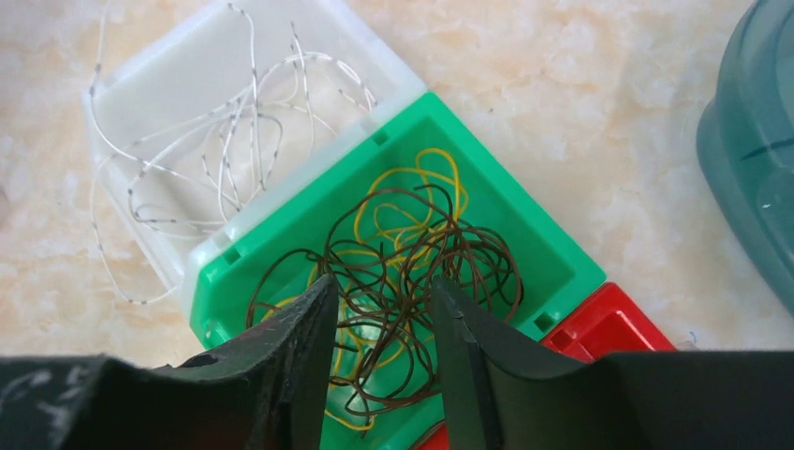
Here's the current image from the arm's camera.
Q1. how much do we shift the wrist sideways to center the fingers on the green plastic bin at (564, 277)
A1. right: 78 millimeters

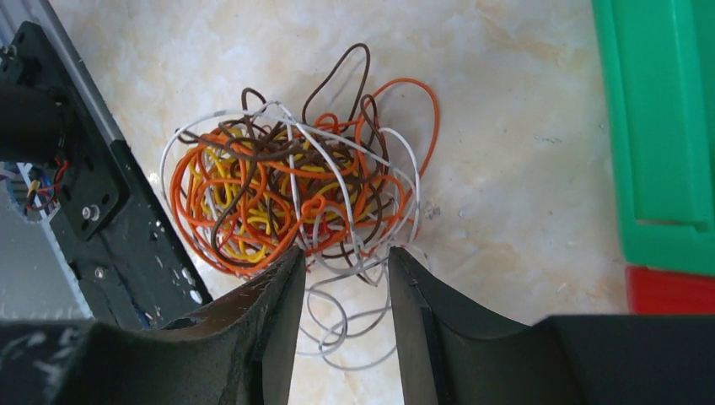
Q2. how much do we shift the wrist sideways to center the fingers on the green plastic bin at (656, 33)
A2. right: 100 millimeters

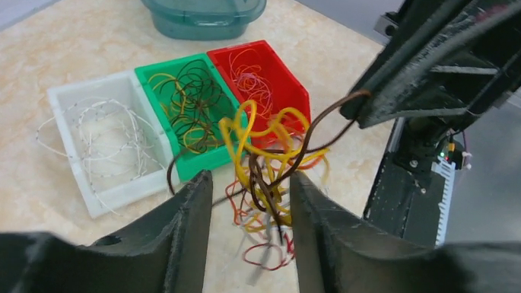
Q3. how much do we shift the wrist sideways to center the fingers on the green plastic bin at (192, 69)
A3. left: 95 millimeters

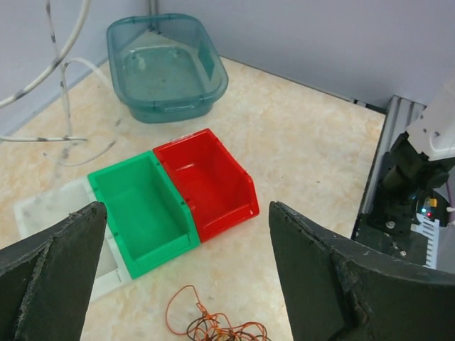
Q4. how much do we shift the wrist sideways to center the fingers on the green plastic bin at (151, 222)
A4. left: 63 millimeters

